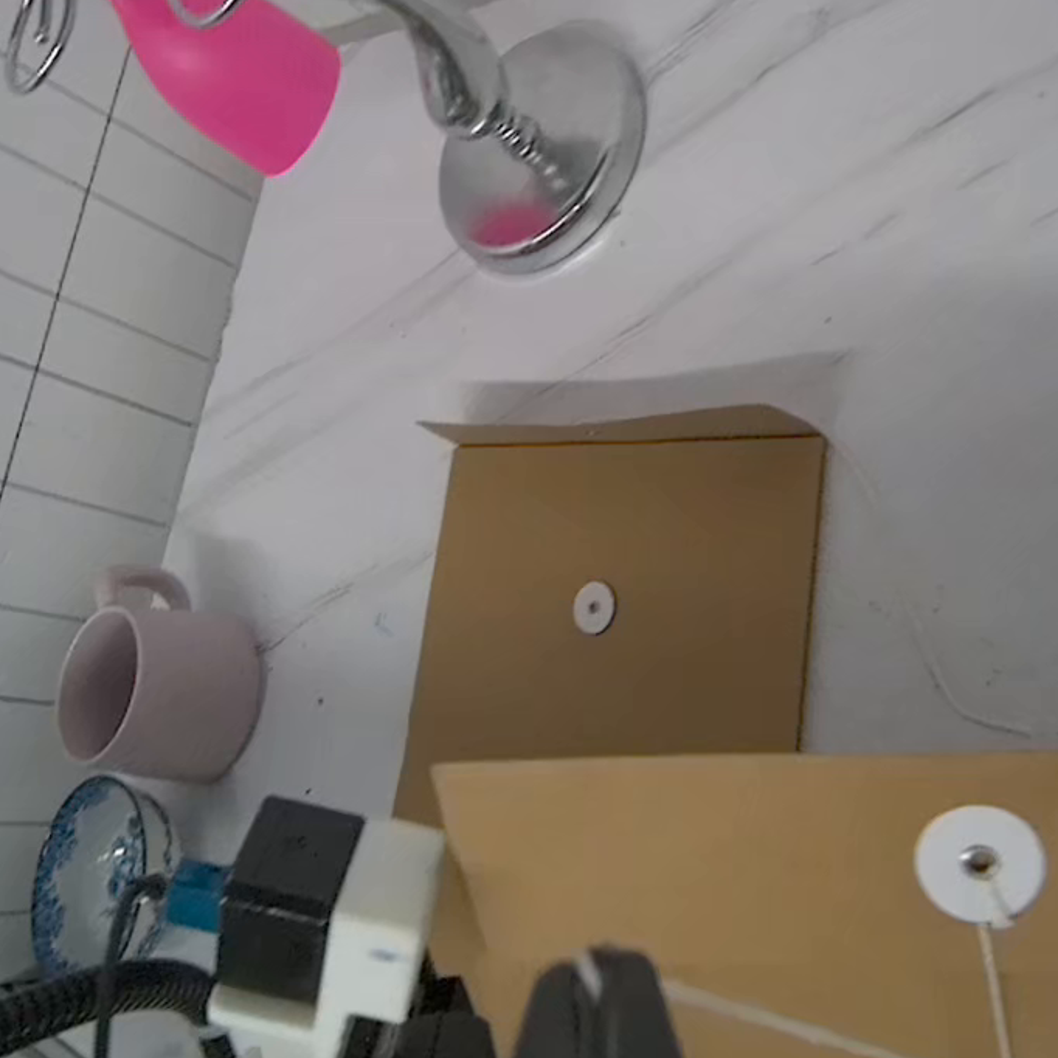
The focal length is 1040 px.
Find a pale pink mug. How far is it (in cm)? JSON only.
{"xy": [162, 669], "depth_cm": 63.9}
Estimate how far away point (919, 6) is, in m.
0.540
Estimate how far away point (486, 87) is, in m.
0.593
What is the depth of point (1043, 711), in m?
0.411
